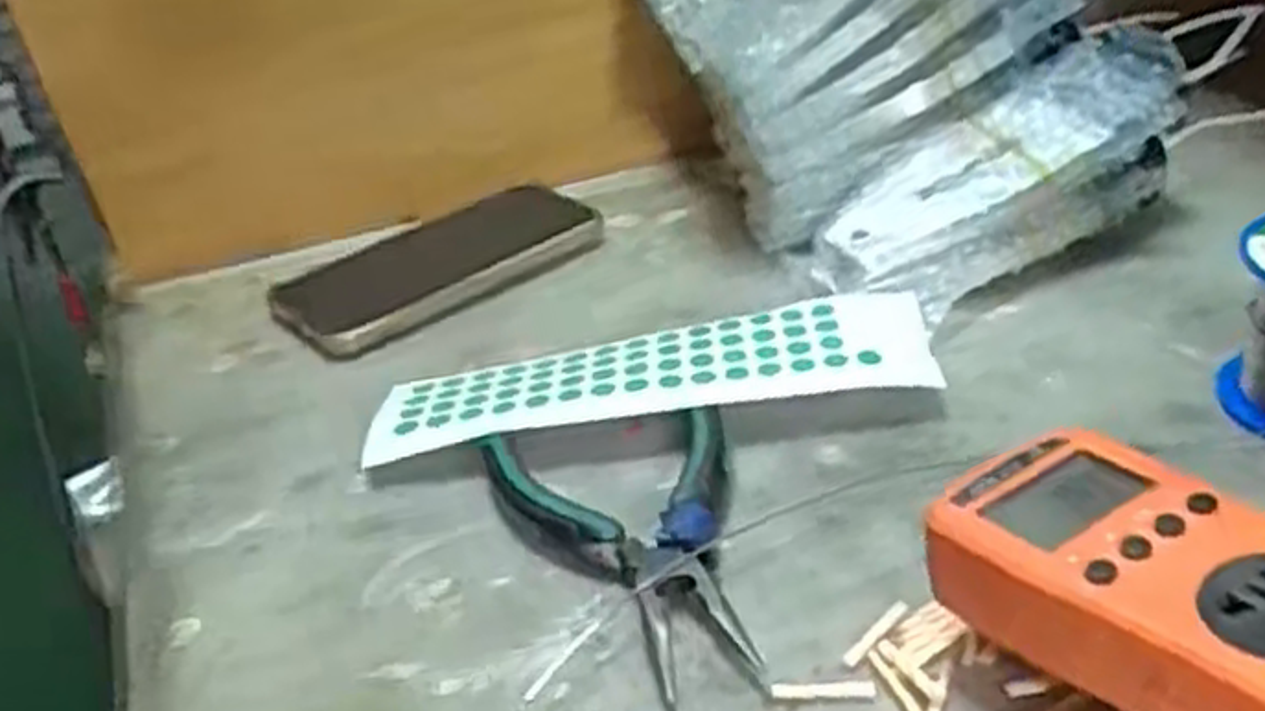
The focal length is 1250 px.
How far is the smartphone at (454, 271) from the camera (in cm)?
60.4
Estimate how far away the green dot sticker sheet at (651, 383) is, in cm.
49.8
